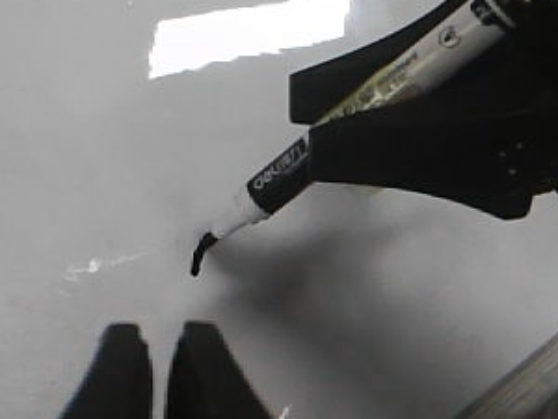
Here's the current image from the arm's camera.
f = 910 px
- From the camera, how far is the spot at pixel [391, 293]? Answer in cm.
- Roughly 39.9 cm.
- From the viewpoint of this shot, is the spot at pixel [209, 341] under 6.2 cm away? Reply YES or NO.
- NO
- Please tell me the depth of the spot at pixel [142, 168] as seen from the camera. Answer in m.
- Roughly 0.332 m from the viewpoint.
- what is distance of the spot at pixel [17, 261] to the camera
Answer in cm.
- The spot at pixel [17, 261] sits about 28.4 cm away.
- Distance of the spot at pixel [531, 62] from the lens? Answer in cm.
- That's 30.1 cm.
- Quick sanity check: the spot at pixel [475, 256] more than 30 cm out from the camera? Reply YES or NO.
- YES
